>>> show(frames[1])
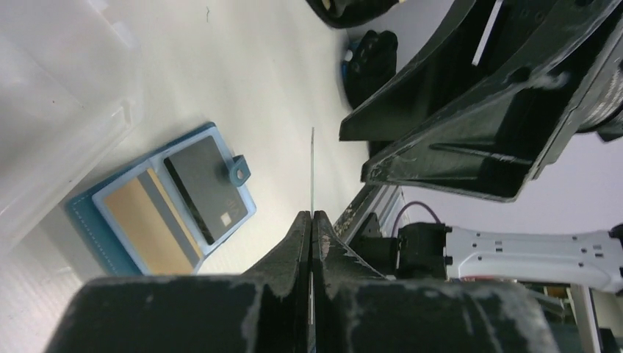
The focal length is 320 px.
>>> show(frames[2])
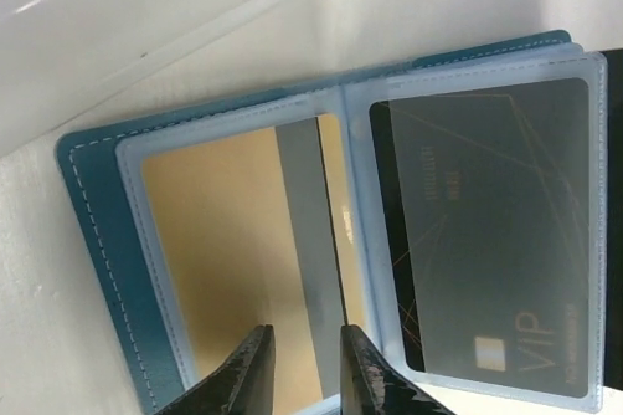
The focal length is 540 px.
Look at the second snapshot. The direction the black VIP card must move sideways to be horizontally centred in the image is left.
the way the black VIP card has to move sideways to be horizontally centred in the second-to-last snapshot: right.
